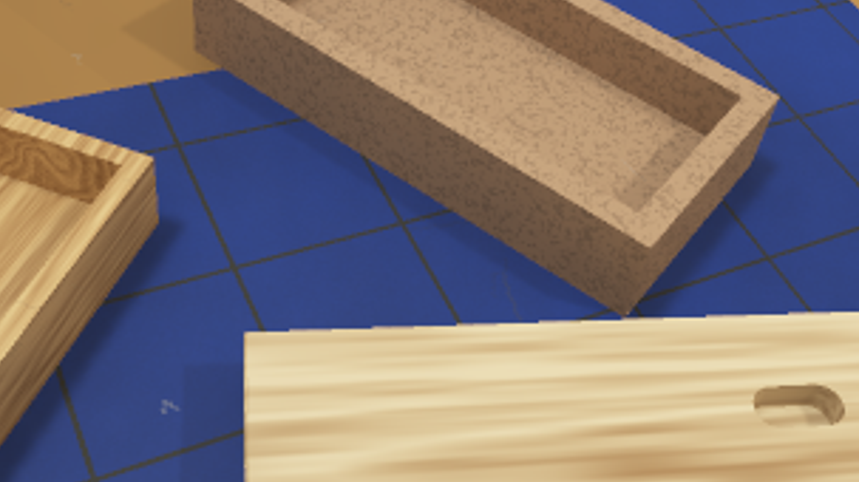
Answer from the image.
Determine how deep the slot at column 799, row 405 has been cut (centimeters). 0.6 cm
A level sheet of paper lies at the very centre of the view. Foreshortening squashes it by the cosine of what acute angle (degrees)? 42°
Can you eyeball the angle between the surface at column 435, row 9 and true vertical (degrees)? 90°
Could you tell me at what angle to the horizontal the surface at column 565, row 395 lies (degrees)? 0°
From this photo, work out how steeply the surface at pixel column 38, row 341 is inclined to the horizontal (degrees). 89°
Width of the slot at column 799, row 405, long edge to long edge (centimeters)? 0.8 cm
